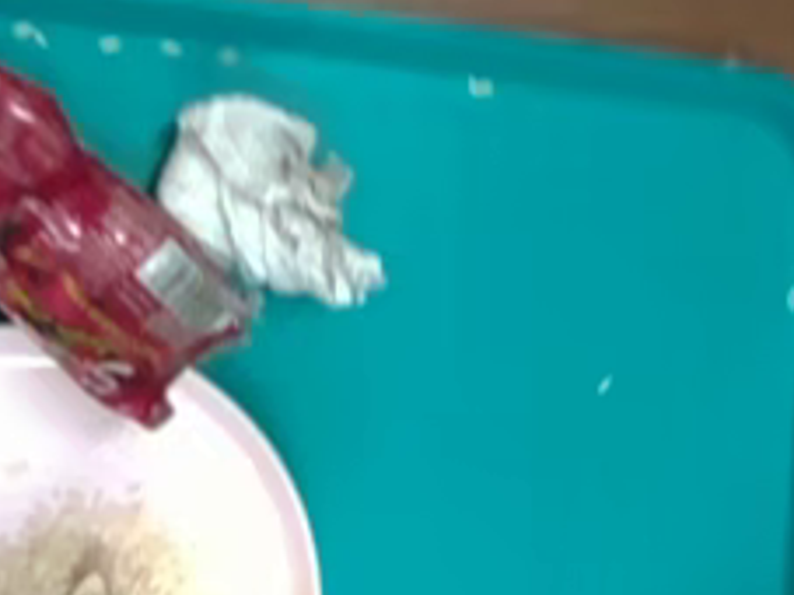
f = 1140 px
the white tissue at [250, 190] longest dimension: 8 cm
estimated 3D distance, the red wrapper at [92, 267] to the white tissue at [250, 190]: 6 cm
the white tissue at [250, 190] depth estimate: 35 cm
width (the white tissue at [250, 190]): 4 cm
